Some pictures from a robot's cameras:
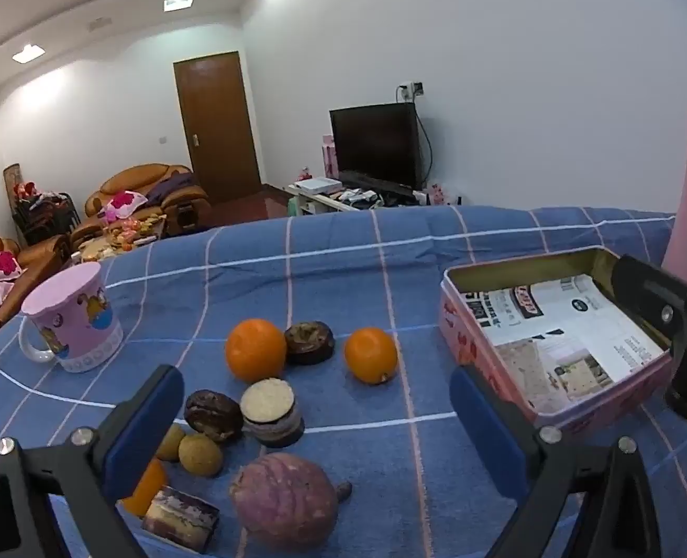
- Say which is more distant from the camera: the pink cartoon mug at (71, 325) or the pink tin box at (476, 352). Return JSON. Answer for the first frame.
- {"value": "pink cartoon mug"}
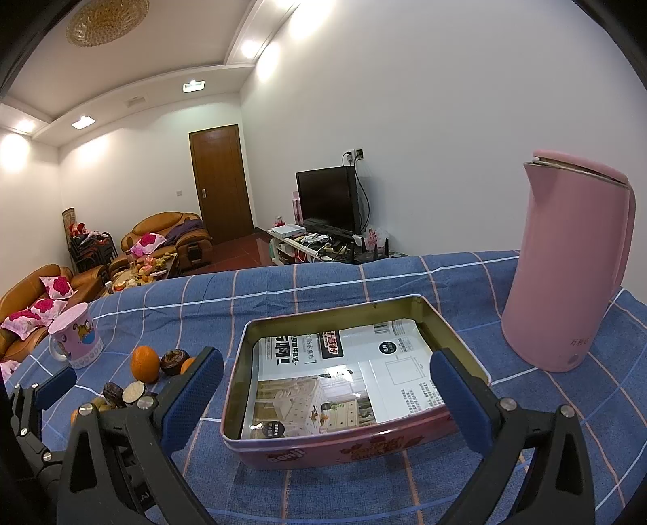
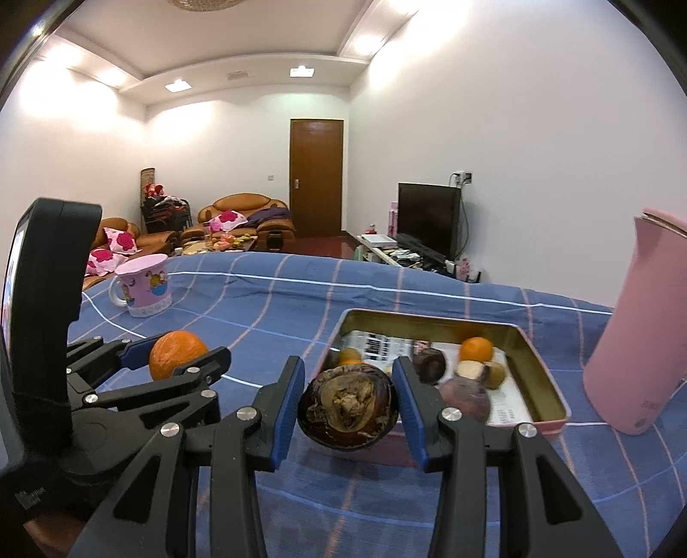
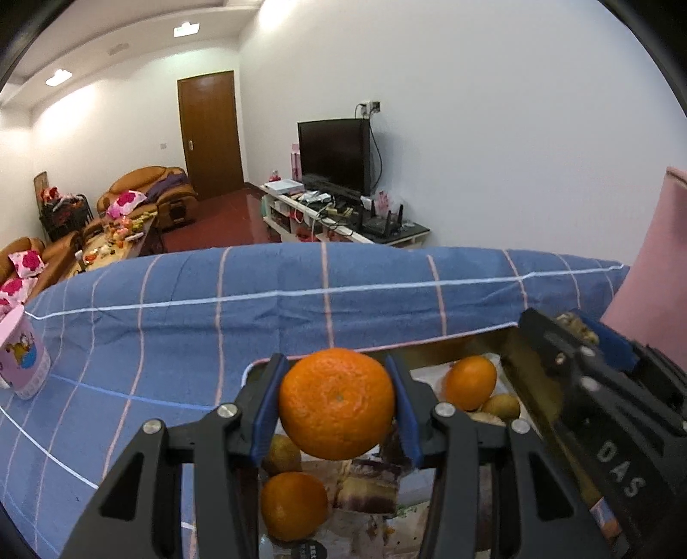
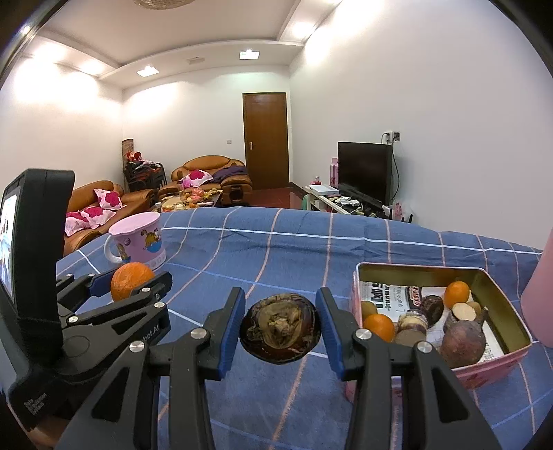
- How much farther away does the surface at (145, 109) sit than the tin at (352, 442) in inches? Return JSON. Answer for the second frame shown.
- {"value_in": 98.6}
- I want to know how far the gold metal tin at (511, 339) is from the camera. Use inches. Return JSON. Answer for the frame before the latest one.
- {"value_in": 6.8}
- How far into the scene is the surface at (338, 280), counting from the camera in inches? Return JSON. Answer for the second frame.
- {"value_in": 12.7}
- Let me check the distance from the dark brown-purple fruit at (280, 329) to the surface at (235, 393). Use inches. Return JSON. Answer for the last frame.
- {"value_in": 4.0}
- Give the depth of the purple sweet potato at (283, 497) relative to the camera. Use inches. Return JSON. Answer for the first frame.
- {"value_in": 4.0}
